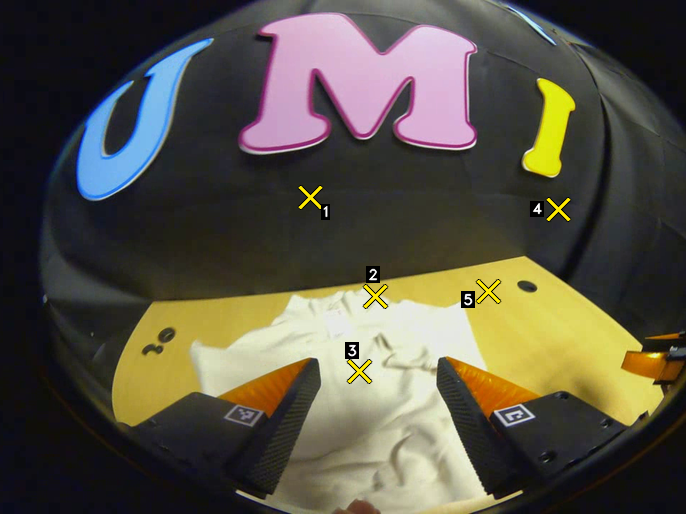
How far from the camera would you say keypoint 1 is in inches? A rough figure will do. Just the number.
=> 13
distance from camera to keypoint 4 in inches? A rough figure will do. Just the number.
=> 15
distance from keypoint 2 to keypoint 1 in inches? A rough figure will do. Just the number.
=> 10
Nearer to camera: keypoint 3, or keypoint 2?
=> keypoint 3
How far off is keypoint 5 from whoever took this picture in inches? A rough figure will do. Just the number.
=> 17
